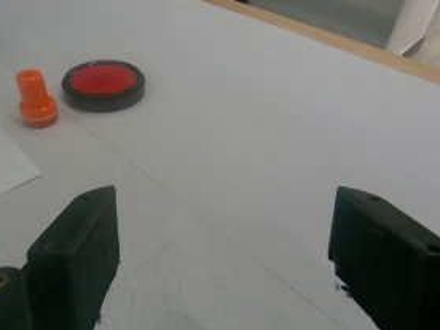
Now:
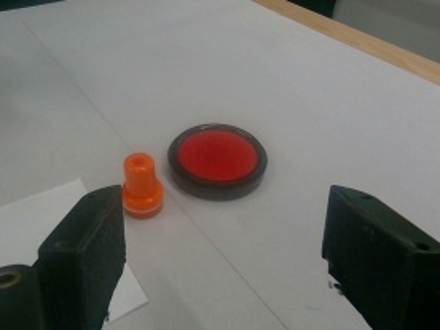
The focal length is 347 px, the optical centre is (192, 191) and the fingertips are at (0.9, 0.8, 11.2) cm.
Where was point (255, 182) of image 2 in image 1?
[136, 96]
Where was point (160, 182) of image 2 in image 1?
[52, 99]
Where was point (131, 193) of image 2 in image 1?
[26, 104]
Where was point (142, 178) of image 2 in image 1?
[33, 88]
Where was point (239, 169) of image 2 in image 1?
[121, 87]
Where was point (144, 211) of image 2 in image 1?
[39, 119]
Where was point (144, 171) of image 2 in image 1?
[34, 81]
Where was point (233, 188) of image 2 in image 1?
[116, 101]
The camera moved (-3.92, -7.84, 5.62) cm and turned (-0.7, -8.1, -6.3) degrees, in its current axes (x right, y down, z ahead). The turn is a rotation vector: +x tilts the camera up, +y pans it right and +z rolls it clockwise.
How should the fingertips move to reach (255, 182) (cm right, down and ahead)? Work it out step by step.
In image 1: (136, 96)
Lens distortion: small
With the camera's turn undone = (136, 96) rotated by (0.7, 8.1, 6.3) degrees = (196, 90)
Shift in y = 90 - 182 = -92 px
Pixels from centre = 90 - 191 = -101 px
Depth = (focal length · move down - pixels from centre · move ahead) / shift = (347 · (-7.84) - (-101) · 5.62) / (-92) = (-2720.48 - (-567.62)) / (-92) = -2152.86 / (-92) = 23.4 cm
Right of the camera = (x - centre x) · depth / focal length = (255 - 192) · 23.4 / 347 = 4.2 cm
Down from the camera = (y - centre y) · depth / focal length = (182 - 191) · 23.4 / 347 = -0.6 cm
Offset = (right, down, depth) - fingertips = (4.2, -0.6, 23.4) - (0.9, 0.8, 11.2) = (3.3, -1.4, 12.2) cm
Between the fingers? no
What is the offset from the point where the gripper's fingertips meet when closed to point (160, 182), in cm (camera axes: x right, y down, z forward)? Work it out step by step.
In image 1: (52, 99)
Lens distortion: small
With the camera's turn undone = (52, 99) rotated by (0.7, 8.1, 6.3) degrees = (116, 87)
Shift in y = 87 - 182 = -95 px
Pixels from centre = 87 - 191 = -104 px
Depth = (focal length · move down - pixels from centre · move ahead) / shift = (347 · (-7.84) - (-104) · 5.62) / (-95) = (-2720.48 - (-584.48)) / (-95) = -2136 / (-95) = 22.5 cm
Right of the camera = (x - centre x) · depth / focal length = (160 - 192) · 22.5 / 347 = -2.1 cm
Down from the camera = (y - centre y) · depth / focal length = (182 - 191) · 22.5 / 347 = -0.6 cm
Offset = (right, down, depth) - fingertips = (-2.1, -0.6, 22.5) - (0.9, 0.8, 11.2) = (-3.0, -1.4, 11.3) cm
Between the fingers? no
